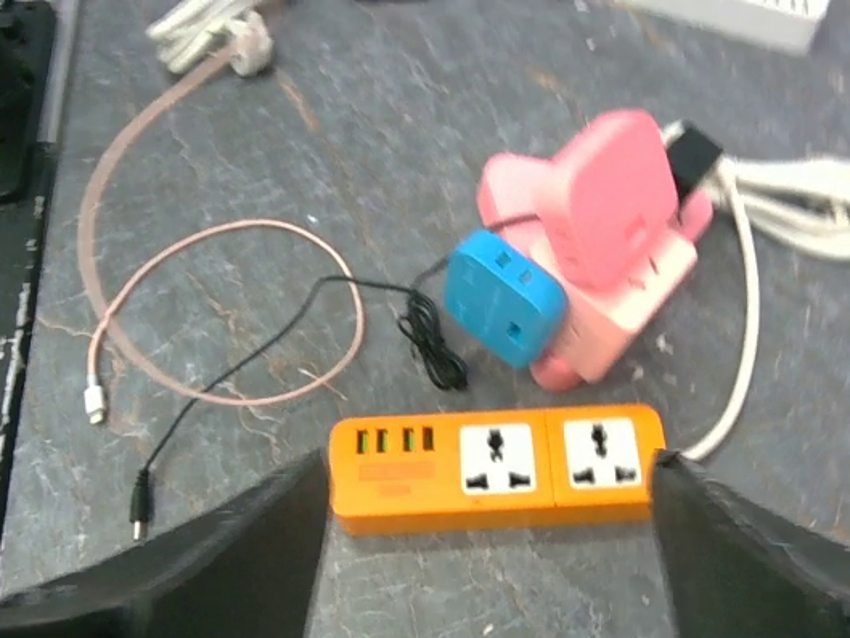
The horizontal direction the pink socket block at [606, 201] must move in the image to reach the orange socket strip at [436, 473] is left.
Answer: to be horizontally centred in the photo, the pink power strip at [611, 312] moves left.
Measured against the black plug at [142, 494], the orange socket strip at [436, 473] falls to the right in the image.
